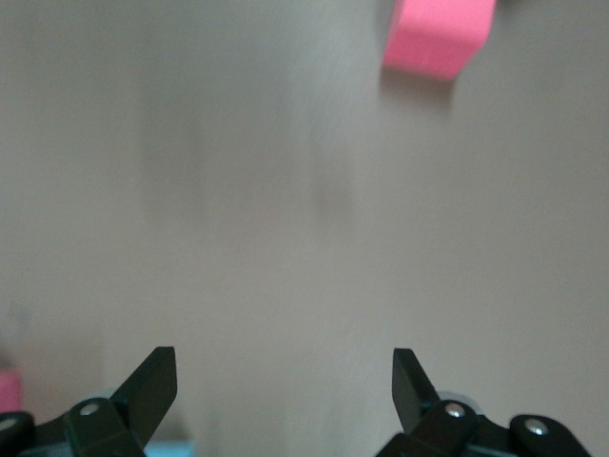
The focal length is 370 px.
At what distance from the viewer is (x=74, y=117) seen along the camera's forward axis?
0.303 meters

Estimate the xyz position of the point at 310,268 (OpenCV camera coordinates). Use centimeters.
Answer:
(0.3, 2.9, 30.1)

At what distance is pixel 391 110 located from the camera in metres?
0.301

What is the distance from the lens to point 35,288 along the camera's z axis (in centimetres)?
30.2

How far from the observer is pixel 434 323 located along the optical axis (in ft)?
0.984

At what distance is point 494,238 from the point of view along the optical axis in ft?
0.985

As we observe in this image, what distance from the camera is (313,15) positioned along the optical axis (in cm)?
30.2

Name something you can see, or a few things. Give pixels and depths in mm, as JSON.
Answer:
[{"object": "pinkish-red cube", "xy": [438, 33], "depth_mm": 245}]

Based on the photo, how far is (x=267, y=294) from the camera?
0.301m

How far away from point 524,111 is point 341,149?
15.5 cm

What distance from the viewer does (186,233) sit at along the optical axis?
302mm

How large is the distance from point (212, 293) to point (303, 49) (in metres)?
0.214

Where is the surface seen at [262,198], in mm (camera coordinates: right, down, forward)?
(-37, -28, 301)

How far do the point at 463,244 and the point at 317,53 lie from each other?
0.647 ft

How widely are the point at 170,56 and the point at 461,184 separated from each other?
0.856ft
